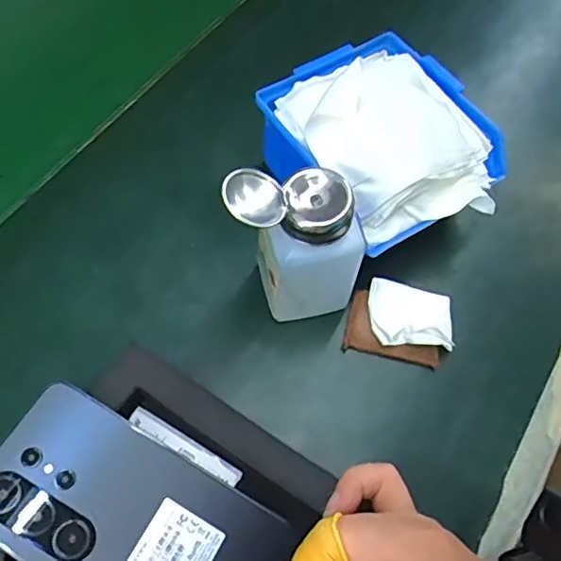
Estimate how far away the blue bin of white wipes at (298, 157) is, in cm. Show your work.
Edge pixels: (280, 181), (450, 73)
True size ≈ 14.1 cm
Size in the image = √((450 - 280)² + (181 - 73)²) = 201 px
Focal length ≈ 550 px
Distance = focal length × true size / size in the image = 550 × 14.1 / 201 = 38.6 cm
